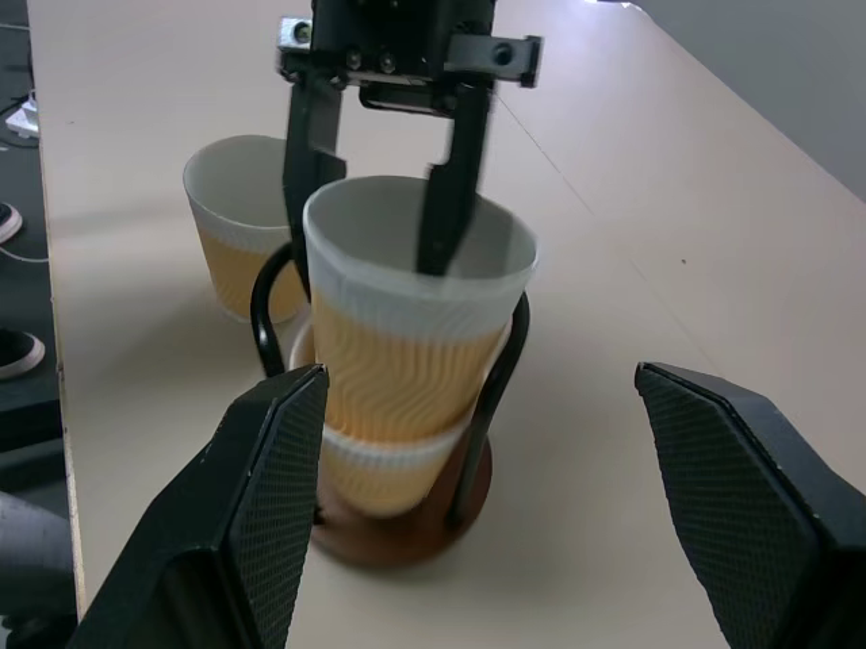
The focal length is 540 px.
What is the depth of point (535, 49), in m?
0.14
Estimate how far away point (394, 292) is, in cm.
14.3
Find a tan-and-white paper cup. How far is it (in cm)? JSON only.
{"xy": [407, 341], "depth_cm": 15.5}
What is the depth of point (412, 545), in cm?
24.8
